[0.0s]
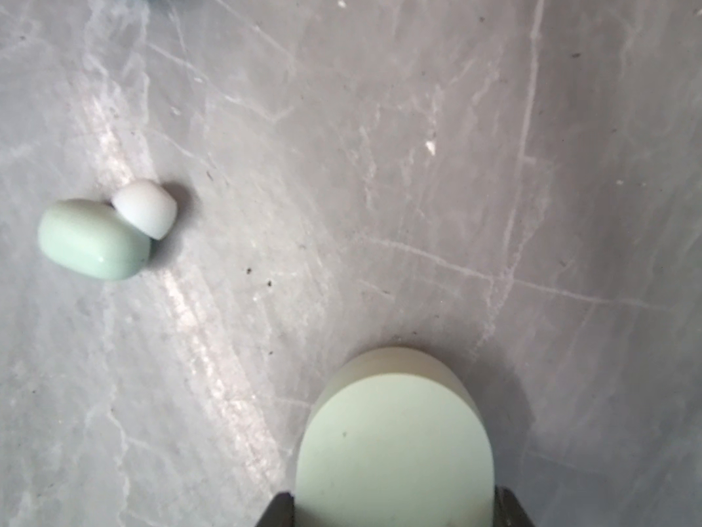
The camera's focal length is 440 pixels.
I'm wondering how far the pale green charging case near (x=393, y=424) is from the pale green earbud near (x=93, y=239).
Around 2.8 in.
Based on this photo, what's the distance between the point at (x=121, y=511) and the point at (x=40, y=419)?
approx 1.2 in
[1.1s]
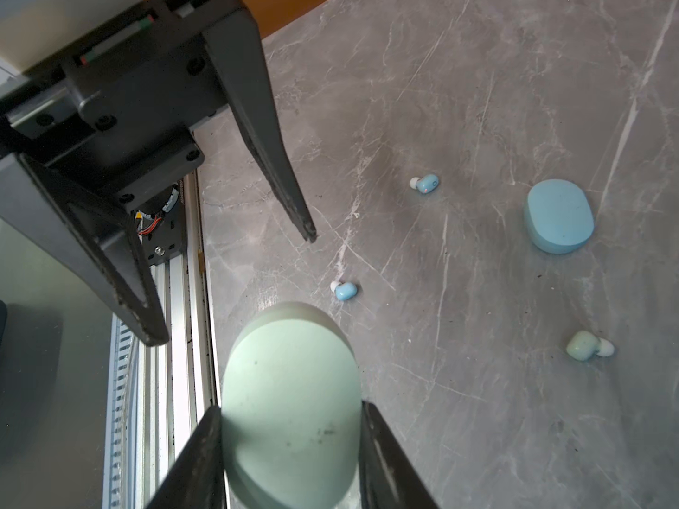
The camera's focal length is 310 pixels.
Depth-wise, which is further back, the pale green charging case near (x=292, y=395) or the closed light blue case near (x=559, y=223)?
The farther one is the closed light blue case.
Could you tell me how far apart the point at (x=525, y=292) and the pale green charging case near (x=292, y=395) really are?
10.6 in or so.
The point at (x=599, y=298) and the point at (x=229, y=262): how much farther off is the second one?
By about 3.7 in.
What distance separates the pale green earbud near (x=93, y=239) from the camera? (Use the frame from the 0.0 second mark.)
Roughly 3.8 in from the viewpoint.
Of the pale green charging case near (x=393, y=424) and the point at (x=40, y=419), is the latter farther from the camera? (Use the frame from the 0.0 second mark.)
Yes.
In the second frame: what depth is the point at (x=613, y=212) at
Depth: 11.9 in.
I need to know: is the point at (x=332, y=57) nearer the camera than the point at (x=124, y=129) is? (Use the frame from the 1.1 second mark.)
No.
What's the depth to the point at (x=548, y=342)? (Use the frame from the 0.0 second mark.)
I'd estimate 4.2 in.
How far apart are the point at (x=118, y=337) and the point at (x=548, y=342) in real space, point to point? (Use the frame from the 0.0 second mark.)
Straight line: 4.2 in.
